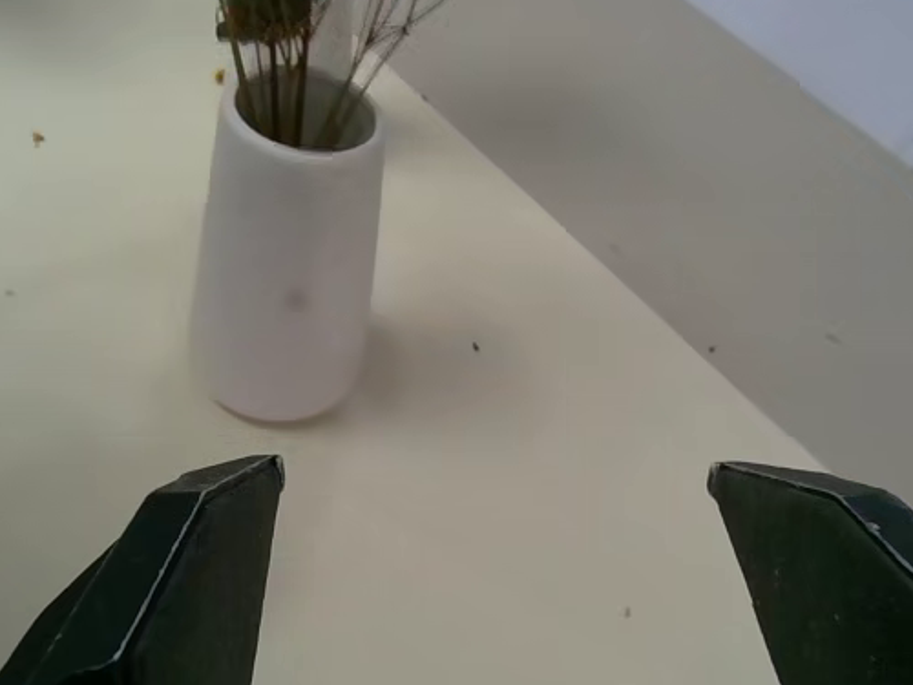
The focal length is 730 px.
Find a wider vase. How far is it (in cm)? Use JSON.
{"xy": [293, 214], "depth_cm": 24.3}
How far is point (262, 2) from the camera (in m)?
0.227
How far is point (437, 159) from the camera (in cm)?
48.2
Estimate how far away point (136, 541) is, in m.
0.069
